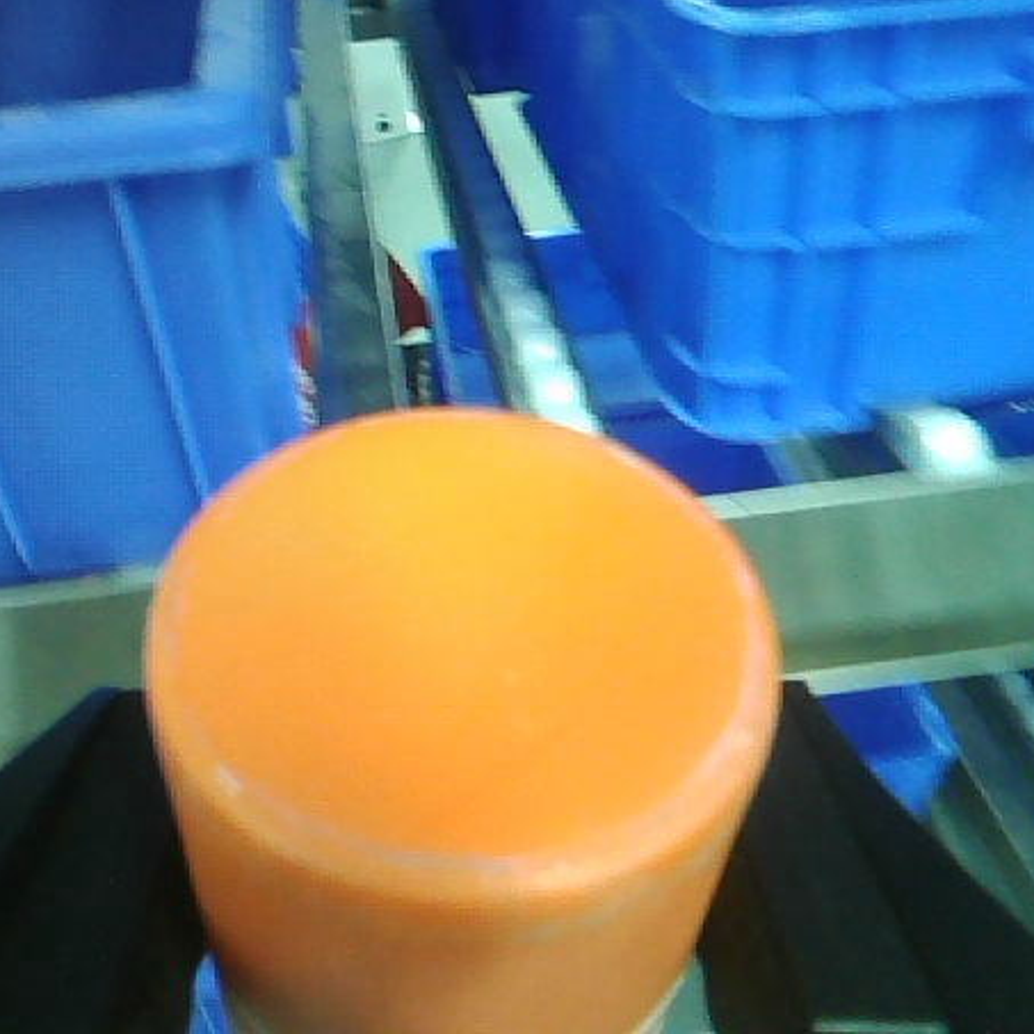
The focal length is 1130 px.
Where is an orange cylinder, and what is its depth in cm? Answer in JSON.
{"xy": [464, 651], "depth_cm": 8.1}
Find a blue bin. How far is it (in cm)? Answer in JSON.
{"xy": [12, 263], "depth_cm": 31.5}
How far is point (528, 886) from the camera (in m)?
0.07
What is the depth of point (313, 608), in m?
0.08
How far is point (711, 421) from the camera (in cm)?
43.2
